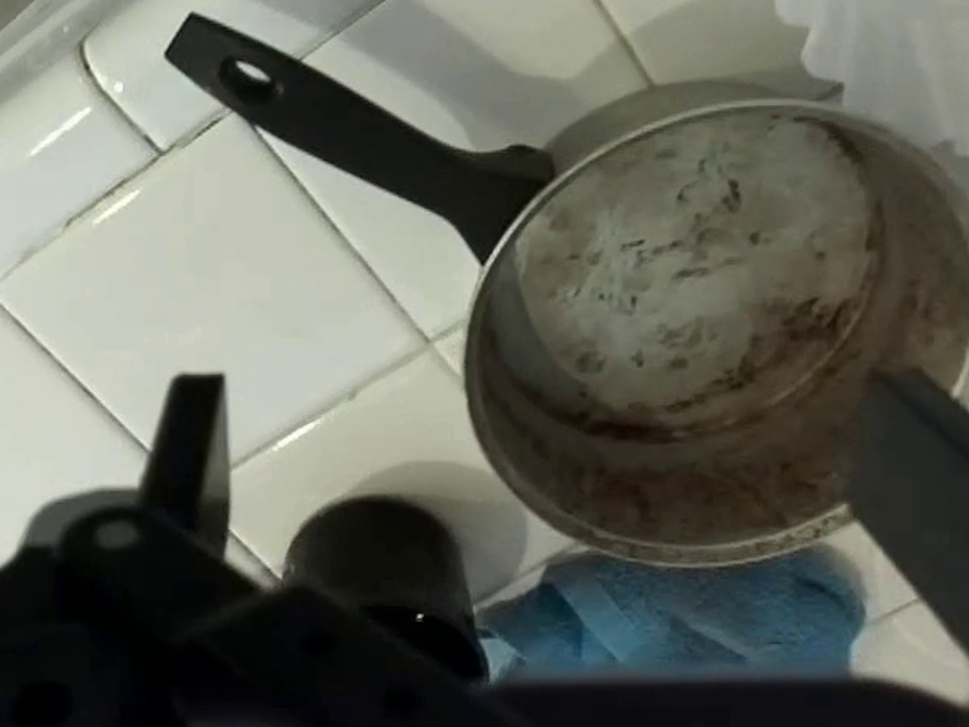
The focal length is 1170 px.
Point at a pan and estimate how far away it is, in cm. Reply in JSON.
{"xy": [737, 255], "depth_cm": 39.5}
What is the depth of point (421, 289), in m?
0.406
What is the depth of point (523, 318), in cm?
40.5
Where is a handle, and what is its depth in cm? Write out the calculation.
Pixel: (474, 187)
Edge pixels: (190, 17), (520, 211)
Apparent size = √((520 - 190)² + (211 - 17)²) = 383 px
Real size ≈ 10.8 cm
Depth = focal length × real size / apparent size = 1170 × 10.8 / 383 = 33.0 cm
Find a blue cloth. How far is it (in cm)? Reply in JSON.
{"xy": [615, 614], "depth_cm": 44.2}
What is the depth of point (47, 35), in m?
0.400
